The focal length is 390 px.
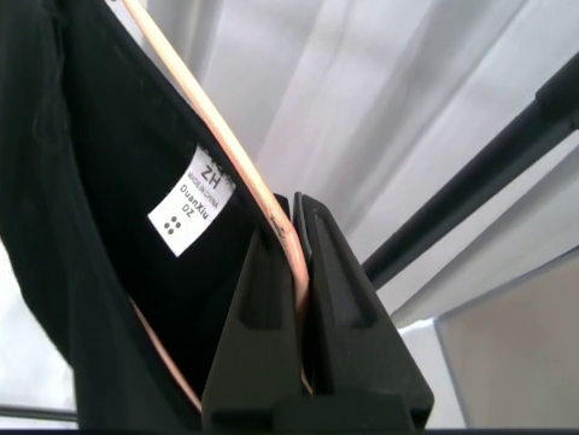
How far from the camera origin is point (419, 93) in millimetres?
653

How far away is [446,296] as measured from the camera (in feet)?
4.154

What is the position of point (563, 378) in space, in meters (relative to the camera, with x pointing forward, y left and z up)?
(1.099, -0.747, -0.440)

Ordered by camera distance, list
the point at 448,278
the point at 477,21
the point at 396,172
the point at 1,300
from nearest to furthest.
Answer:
the point at 477,21
the point at 396,172
the point at 1,300
the point at 448,278

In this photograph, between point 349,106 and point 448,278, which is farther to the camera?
point 448,278

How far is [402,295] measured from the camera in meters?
1.150

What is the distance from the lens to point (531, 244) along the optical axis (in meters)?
1.064

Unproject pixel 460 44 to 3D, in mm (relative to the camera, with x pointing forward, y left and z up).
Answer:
(594, -254, 259)

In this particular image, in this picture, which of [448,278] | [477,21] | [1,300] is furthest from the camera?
[448,278]

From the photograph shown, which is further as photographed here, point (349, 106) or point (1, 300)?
point (1, 300)

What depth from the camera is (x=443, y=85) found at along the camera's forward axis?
25.42 inches

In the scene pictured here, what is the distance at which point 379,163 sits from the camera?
2.511 feet

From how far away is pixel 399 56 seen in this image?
0.594 m

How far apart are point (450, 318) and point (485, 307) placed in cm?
14.2

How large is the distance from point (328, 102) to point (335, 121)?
0.133 ft

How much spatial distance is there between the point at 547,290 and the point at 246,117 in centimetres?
105.2

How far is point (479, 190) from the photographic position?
199mm

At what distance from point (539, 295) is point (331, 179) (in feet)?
2.767

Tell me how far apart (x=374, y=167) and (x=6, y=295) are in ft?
3.193

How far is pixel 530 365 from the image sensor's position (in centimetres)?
117.9

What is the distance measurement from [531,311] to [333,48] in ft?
3.457

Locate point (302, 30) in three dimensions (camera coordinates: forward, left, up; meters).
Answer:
(0.560, -0.017, 0.270)
